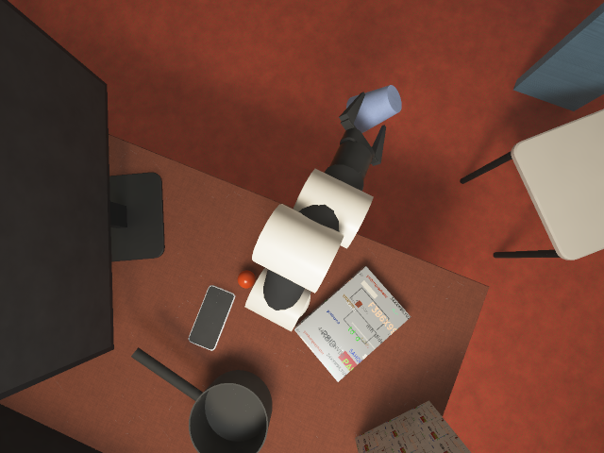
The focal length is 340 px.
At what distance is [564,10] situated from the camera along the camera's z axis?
1.704 metres

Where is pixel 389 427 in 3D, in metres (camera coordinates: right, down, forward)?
(0.197, 0.455, 0.771)

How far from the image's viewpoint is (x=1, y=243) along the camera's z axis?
1.636 feet

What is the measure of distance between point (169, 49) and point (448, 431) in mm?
1970

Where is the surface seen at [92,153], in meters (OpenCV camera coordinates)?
(-0.447, -0.156, 0.728)

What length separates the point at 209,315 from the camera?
832 mm

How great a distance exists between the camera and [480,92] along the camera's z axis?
5.511ft

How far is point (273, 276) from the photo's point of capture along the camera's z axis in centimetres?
58.0

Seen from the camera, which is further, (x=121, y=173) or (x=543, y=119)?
(x=543, y=119)

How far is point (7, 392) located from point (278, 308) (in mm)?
426

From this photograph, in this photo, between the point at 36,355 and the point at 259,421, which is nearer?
the point at 36,355

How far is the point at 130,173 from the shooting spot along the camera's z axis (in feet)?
2.899

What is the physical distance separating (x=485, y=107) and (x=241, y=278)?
1.529m

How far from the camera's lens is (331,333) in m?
0.792

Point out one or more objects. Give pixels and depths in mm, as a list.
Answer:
- ball (246, 278): 804 mm
- book (351, 323): 793 mm
- monitor (60, 209): 623 mm
- phone (211, 317): 832 mm

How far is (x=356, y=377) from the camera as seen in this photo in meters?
0.813

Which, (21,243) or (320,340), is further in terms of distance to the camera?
(320,340)

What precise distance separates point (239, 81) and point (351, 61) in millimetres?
576
